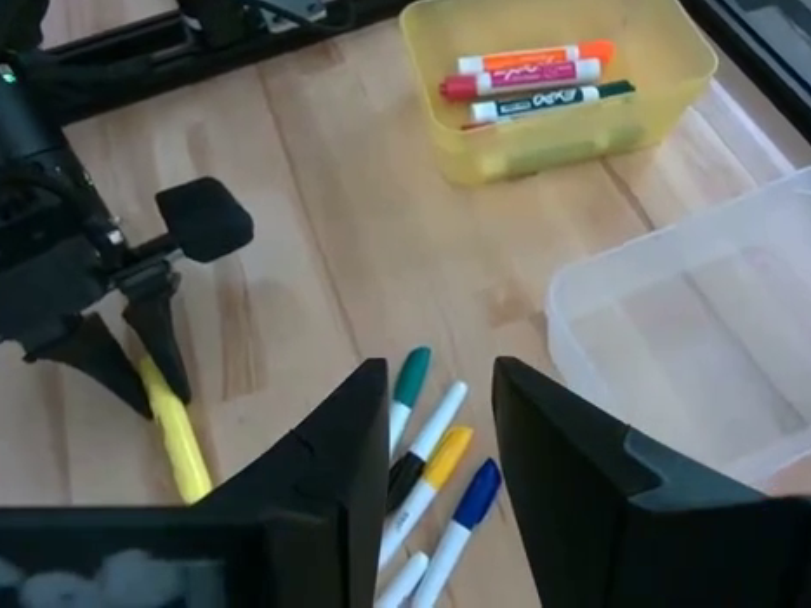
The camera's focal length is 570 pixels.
The distance from the fingertips to the green-capped marker at (414, 370) is 23.1 cm.
For the jaws to point directly at the blue marker at (480, 495), the camera frame direction is down.
The off-center distance of the yellow highlighter at (183, 449) from the gripper centerline is 13.3 cm to the left.
The TCP, moving up or down in the tool frame to center on the yellow highlighter at (183, 449), needs to go 14.2 cm down.
The blue marker at (480, 495) lies to the gripper's right.
